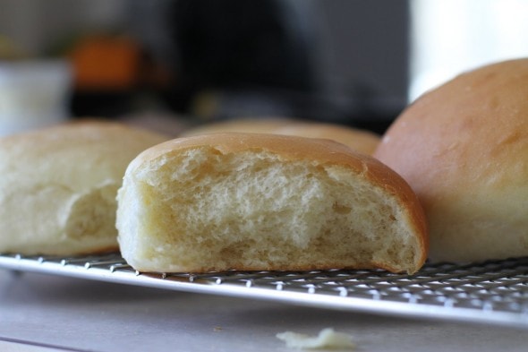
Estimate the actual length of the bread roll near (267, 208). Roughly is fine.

8 cm

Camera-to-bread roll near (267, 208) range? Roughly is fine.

31 cm

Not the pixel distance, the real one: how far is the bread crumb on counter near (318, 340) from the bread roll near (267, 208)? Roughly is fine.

4 cm

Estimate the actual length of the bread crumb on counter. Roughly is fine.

2 cm

